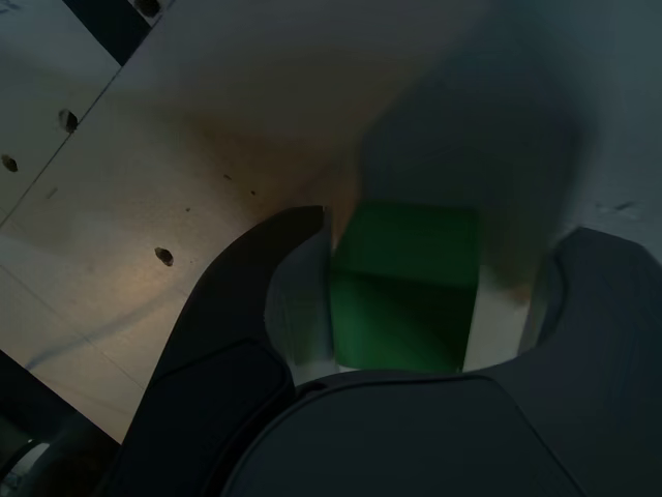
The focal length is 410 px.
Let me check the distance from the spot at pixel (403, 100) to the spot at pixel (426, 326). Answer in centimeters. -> 6.5 cm or so.
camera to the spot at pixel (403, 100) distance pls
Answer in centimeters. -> About 11.8 cm from the camera.
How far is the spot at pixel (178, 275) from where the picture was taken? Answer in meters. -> Maybe 0.196 m.
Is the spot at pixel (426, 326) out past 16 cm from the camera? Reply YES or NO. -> NO.
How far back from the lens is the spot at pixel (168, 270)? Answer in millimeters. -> Around 197 mm.
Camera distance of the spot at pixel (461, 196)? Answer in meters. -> I'd estimate 0.129 m.
